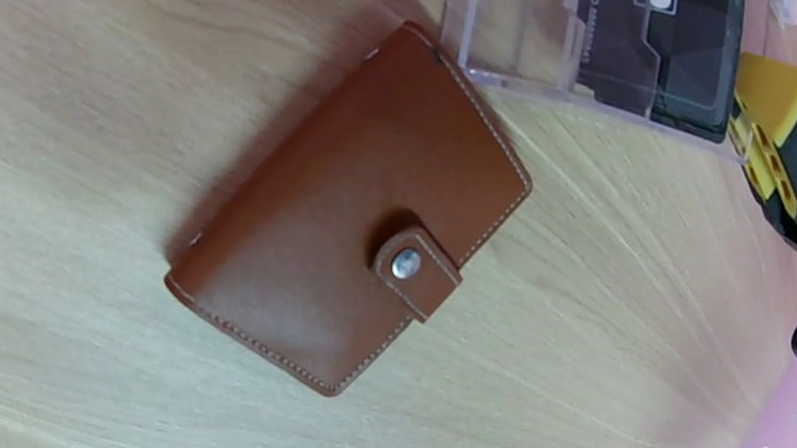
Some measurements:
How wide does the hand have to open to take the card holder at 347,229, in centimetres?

The card holder at 347,229 is roughly 10.4 cm across.

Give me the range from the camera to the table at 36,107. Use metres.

In this image, the depth of the table at 36,107 is roughly 0.120 m.

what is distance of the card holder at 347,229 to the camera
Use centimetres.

The estimated depth of the card holder at 347,229 from the camera is 15.1 cm.

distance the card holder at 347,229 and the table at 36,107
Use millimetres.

The straight-line distance between the card holder at 347,229 and the table at 36,107 is 98 mm.

